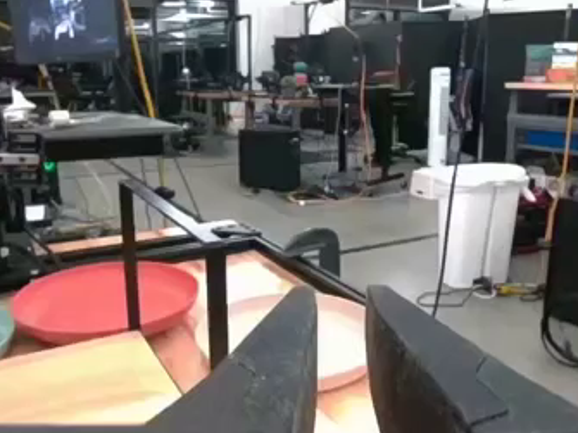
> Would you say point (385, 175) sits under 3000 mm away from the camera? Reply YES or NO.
NO
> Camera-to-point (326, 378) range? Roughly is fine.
477 mm
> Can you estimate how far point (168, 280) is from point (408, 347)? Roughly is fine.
646 mm
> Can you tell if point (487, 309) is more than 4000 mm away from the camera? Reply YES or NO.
NO
